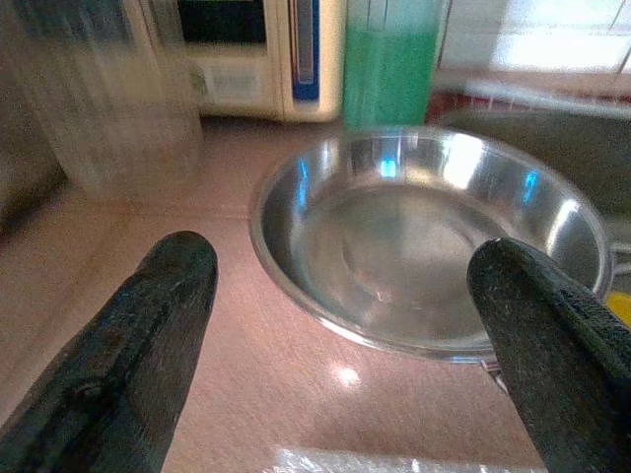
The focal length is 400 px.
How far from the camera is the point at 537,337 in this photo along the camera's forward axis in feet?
0.241

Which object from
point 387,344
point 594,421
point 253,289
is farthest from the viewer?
point 253,289

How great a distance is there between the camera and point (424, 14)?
0.726ft

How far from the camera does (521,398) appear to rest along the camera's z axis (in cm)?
7.8

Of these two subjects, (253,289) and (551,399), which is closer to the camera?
(551,399)

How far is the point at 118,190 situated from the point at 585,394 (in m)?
0.244

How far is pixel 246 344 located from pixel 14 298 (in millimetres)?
119

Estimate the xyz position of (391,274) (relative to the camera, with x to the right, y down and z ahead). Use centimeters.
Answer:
(3.6, 1.8, 19.6)

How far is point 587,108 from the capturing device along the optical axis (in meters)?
0.349

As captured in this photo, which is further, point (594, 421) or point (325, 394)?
point (325, 394)

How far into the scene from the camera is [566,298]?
71mm

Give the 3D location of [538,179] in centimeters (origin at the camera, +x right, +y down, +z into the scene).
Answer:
(11.9, -3.1, 21.3)

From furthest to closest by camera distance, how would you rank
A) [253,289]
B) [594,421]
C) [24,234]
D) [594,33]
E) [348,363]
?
1. [594,33]
2. [24,234]
3. [253,289]
4. [348,363]
5. [594,421]

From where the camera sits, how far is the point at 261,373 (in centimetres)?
15.7

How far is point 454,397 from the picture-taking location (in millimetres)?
149

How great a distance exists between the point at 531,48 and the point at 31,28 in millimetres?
426

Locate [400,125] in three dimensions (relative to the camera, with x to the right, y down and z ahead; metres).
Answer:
(0.056, -0.076, 0.269)

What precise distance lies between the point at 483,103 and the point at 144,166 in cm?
28.8

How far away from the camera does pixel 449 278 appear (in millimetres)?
195

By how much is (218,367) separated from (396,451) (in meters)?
0.074

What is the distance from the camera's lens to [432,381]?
6.05 inches

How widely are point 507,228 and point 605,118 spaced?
9.23 inches

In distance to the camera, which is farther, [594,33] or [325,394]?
[594,33]
